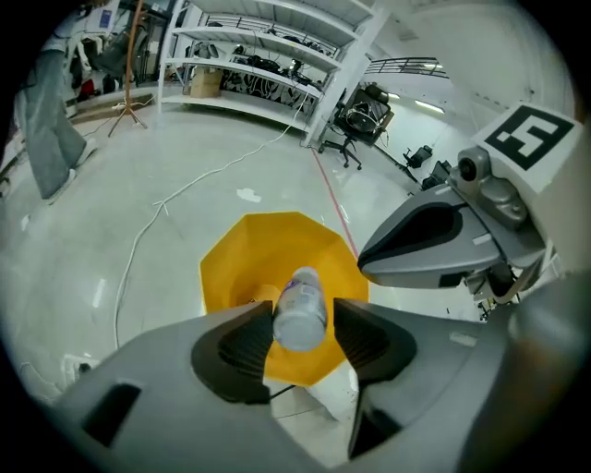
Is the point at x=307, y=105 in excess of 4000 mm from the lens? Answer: no
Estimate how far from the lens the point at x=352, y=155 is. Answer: I'd estimate 169.3 cm.
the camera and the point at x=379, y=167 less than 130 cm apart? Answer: no
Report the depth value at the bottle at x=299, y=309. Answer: Close to 8.1 cm.
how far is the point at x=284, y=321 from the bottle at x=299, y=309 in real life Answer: Somewhere around 1.2 cm.
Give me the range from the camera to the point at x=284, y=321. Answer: The point at x=284, y=321 sits about 7.8 cm away.
